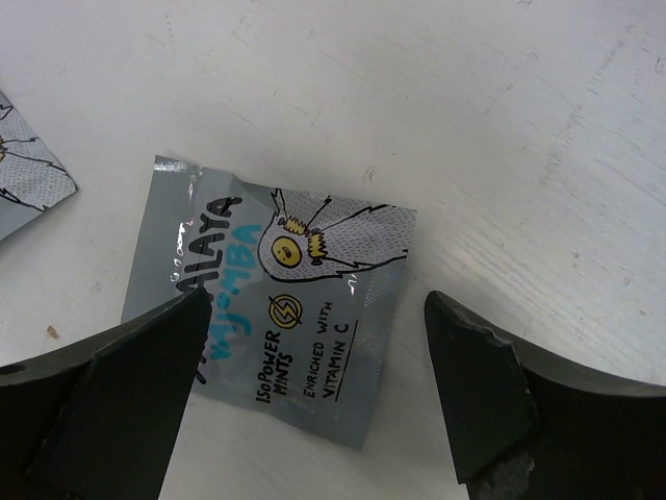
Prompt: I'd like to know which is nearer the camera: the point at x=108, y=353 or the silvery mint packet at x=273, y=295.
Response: The point at x=108, y=353.

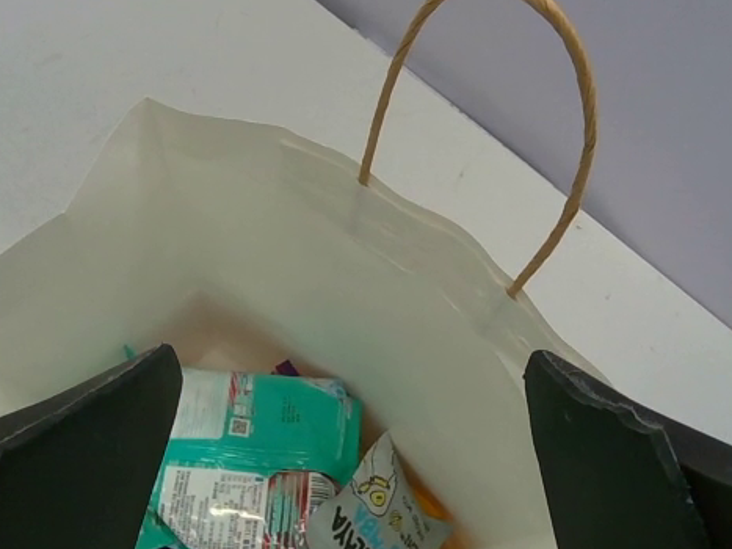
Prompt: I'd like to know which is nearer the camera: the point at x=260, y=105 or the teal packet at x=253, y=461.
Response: The teal packet at x=253, y=461.

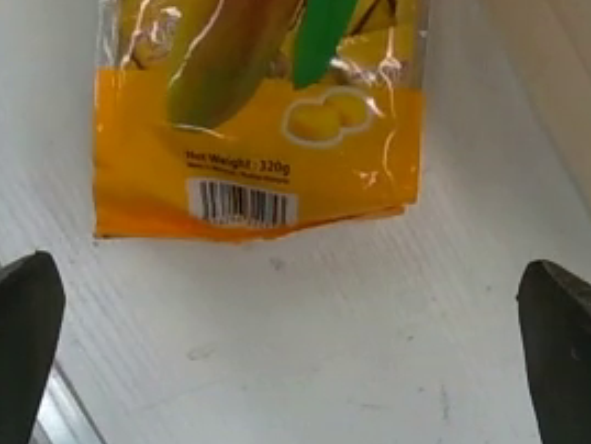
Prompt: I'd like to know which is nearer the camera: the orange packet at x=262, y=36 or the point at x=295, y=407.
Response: The orange packet at x=262, y=36.

